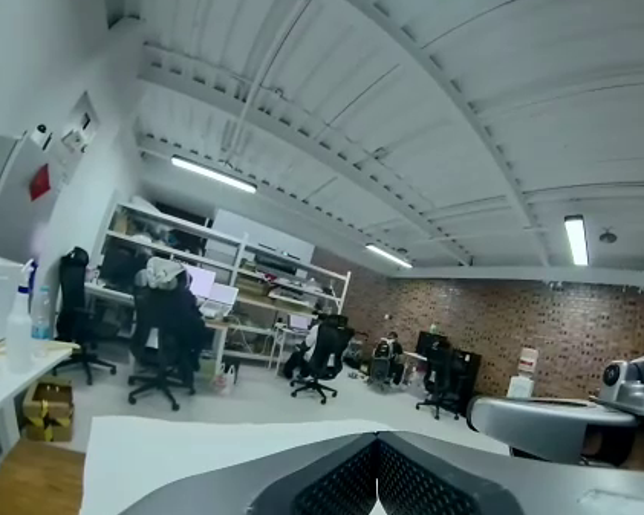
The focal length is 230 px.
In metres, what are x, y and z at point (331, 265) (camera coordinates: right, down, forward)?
(0.253, 0.210, 6.600)

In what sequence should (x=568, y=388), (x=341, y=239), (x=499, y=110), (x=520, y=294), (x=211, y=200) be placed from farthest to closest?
(x=341, y=239) > (x=211, y=200) > (x=520, y=294) > (x=568, y=388) > (x=499, y=110)

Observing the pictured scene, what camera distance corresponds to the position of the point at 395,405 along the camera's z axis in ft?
9.10

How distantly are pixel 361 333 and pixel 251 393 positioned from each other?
4.06 metres

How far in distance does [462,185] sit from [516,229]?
95.3cm

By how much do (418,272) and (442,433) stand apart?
3587mm

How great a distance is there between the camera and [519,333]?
105.51 inches

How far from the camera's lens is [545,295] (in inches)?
100.34

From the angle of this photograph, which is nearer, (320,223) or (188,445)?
(188,445)

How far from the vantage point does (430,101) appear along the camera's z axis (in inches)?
63.72

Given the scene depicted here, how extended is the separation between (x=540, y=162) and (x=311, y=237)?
153.80 inches

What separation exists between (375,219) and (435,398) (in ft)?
10.53

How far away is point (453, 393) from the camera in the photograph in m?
2.71

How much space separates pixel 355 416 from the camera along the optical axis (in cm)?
224.3

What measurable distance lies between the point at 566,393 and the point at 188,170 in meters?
6.74

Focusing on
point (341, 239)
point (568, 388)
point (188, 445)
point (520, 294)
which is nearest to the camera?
point (188, 445)

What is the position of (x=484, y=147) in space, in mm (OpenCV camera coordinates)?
(1246, -970, 1572)

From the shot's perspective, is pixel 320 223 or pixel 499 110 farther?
pixel 320 223

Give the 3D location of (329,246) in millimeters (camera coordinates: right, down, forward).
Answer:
(156, -229, 4941)

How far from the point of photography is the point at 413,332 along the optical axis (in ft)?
14.73

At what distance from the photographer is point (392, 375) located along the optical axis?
3686 millimetres

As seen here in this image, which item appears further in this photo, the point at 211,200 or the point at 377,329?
the point at 377,329

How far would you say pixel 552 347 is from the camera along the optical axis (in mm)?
2149
